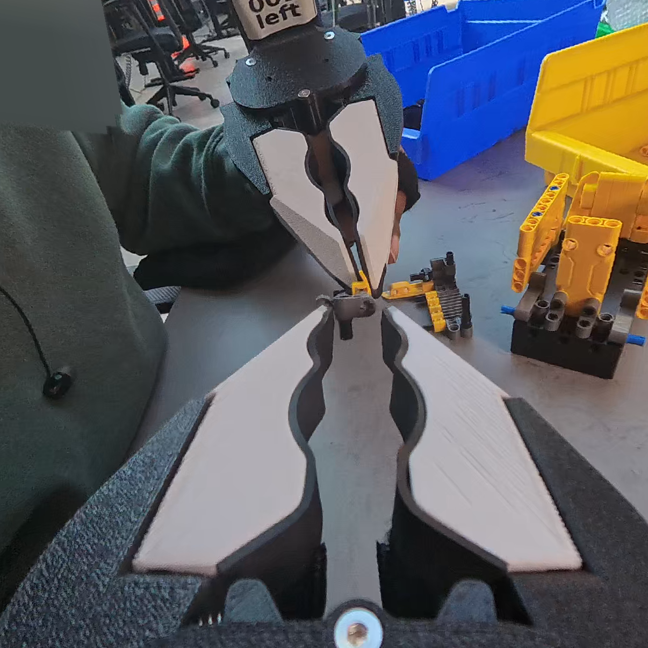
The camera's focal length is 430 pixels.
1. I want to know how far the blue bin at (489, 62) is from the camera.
16.1 inches, roughly.
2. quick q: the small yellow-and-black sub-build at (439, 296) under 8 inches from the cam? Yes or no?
no
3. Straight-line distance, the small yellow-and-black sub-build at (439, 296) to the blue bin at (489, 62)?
Straight line: 10.2 inches.
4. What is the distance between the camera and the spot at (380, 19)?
105.4 inches, roughly.
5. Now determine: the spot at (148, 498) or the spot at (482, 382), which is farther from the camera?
Farther: the spot at (482, 382)
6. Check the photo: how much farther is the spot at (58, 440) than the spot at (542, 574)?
Around 7.0 inches, I think.
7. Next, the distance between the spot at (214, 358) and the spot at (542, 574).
Straight line: 11.0 inches.
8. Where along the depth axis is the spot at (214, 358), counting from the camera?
Somewhere near 12.4 inches.
